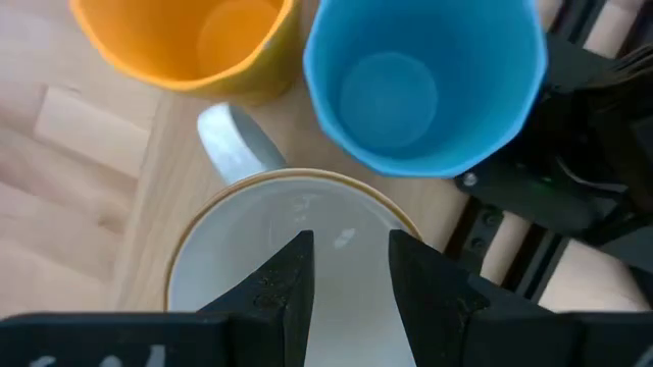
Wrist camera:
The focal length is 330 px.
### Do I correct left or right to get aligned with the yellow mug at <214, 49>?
left

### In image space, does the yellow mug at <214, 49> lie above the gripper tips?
yes

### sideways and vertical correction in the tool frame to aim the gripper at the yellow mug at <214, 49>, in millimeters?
left 85, up 65

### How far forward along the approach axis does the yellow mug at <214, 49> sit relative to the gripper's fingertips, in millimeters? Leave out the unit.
145

